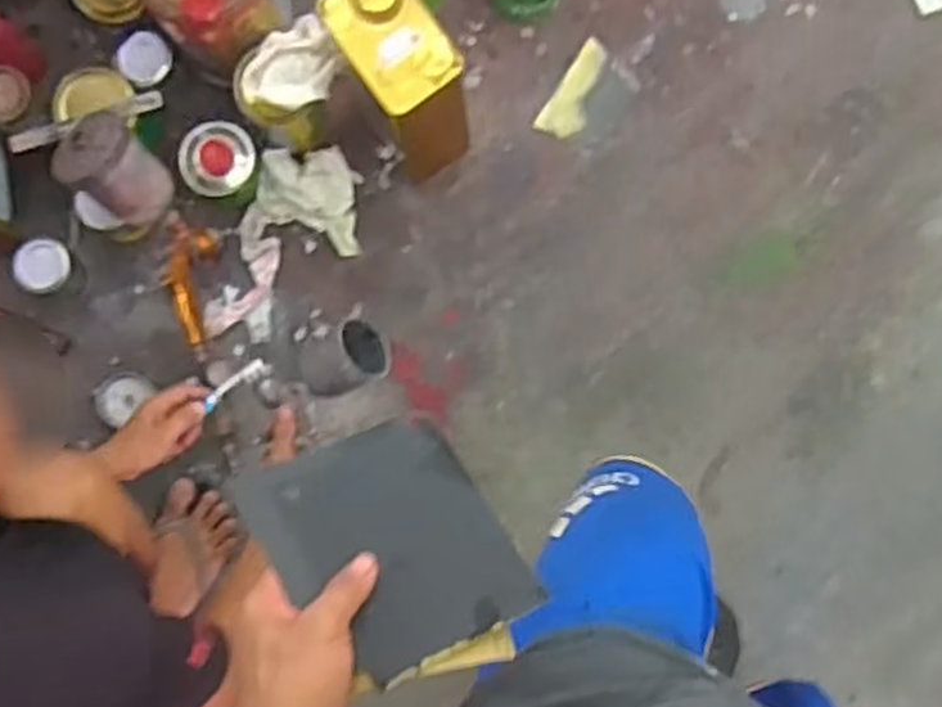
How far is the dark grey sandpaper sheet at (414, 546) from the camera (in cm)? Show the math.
Endpoints: (320, 445), (464, 668)
Physical span ~ 15.5 cm
Span in the image = sqrt((464 - 320)**2 + (668 - 445)**2) = 265 px
Focal length ~ 940 px
Depth = focal length * physical span / span in the image = 940 * 15.5 / 265 = 55.0 cm
